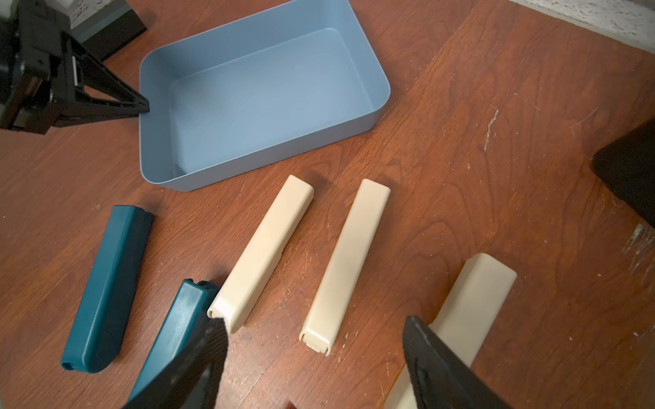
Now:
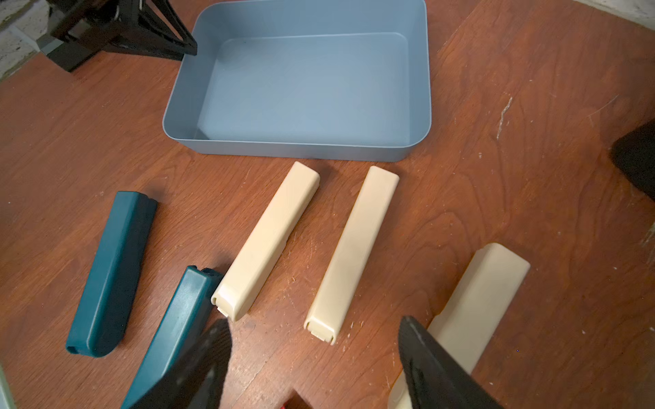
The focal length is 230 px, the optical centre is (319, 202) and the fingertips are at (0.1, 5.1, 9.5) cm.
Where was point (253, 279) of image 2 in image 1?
[249, 290]
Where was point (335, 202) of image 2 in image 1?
[329, 213]
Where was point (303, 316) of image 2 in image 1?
[298, 327]
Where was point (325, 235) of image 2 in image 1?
[320, 246]
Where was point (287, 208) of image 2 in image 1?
[283, 218]
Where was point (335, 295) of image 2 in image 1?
[330, 304]
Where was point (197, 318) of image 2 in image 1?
[193, 331]
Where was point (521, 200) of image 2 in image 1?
[508, 209]
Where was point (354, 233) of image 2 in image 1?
[347, 244]
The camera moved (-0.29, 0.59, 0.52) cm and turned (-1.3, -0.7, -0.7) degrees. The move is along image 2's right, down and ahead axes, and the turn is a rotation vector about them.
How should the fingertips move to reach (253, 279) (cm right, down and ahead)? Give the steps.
Match in image 1: (249, 290)
Lens distortion: small
Without the rotation = (249, 290) rotated by (1.3, 0.7, 0.7) degrees = (252, 283)
Shift in y = 283 - 279 = 4 px, too small to triangulate
Estimated depth ~ 19.2 cm
Right of the camera ~ -5.5 cm
Down from the camera ~ 6.0 cm
From the fingertips = (right, down, depth) - fingertips = (-5.5, 6.0, 19.2) - (0.1, 5.1, 9.5) = (-5.6, 0.9, 9.7) cm
If I closed now, would that point be between the fingertips? no
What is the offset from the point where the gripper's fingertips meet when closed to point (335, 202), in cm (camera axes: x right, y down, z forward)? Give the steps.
Match in image 1: (329, 213)
Lens distortion: small
Without the rotation = (329, 213) rotated by (1.3, 0.7, 0.7) degrees = (332, 208)
Shift in y = 208 - 202 = 6 px, too small to triangulate
Estimated depth ~ 23.8 cm
Right of the camera = (x - centre x) * depth / focal length = (335 - 319) * 23.8 / 230 = 1.7 cm
Down from the camera = (y - centre y) * depth / focal length = (202 - 202) * 23.8 / 230 = 0.0 cm
From the fingertips = (right, down, depth) - fingertips = (1.7, 0.0, 23.8) - (0.1, 5.1, 9.5) = (1.6, -5.1, 14.3) cm
If I closed now, would that point be between the fingertips? no
